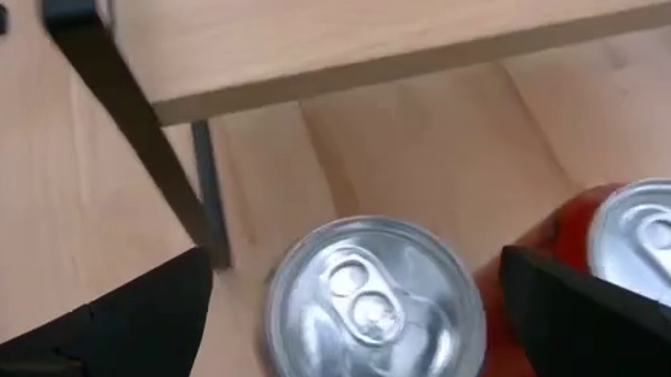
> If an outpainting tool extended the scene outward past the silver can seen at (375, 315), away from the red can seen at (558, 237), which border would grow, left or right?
left
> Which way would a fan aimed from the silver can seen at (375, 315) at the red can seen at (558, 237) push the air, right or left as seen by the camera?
right
